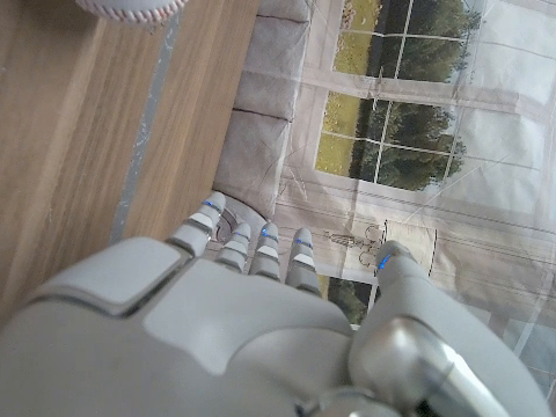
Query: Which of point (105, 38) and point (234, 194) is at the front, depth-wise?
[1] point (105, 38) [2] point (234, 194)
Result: 1
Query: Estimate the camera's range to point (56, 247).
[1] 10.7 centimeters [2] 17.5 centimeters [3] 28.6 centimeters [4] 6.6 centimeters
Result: 2
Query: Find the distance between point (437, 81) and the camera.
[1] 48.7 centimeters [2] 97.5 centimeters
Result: 1
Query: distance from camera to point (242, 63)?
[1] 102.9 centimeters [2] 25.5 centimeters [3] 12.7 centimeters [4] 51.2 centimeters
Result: 4
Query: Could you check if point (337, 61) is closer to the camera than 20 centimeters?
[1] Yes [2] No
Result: 2
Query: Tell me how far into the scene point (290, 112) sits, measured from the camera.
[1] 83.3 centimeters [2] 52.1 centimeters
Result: 2
